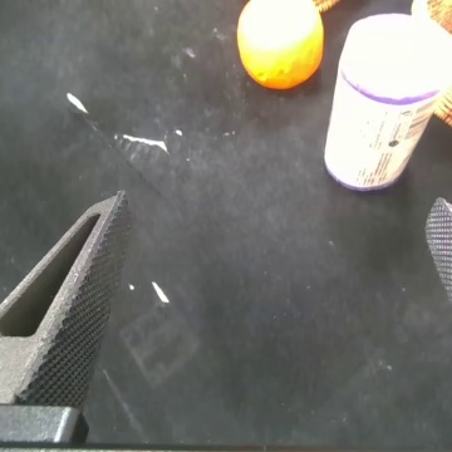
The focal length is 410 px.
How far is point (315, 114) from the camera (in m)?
0.35
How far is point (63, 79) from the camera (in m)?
0.40
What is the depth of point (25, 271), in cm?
33.2
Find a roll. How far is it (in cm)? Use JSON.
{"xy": [383, 103], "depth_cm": 22.9}
